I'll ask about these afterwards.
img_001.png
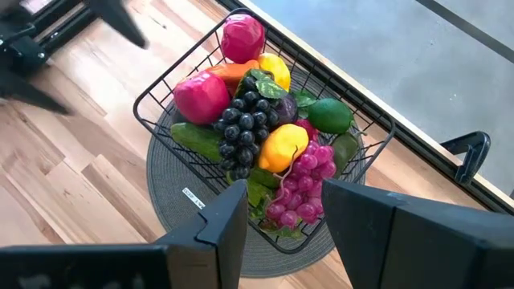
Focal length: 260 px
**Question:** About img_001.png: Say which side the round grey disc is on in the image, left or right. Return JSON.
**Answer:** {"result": "left"}

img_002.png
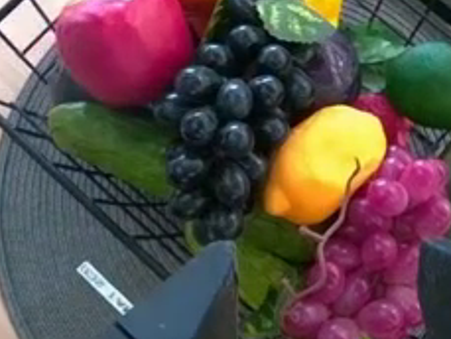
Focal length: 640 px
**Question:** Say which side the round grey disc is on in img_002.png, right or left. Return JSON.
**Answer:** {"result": "left"}

